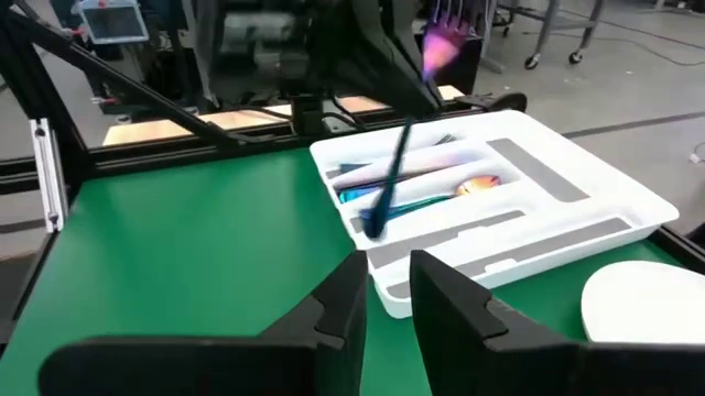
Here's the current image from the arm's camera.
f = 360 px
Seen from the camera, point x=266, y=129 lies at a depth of 0.64 meters.
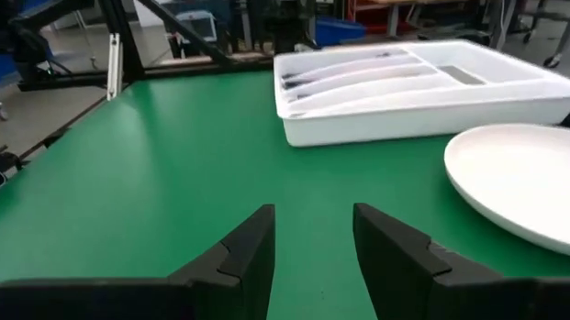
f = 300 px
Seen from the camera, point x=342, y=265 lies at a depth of 0.23 meters.
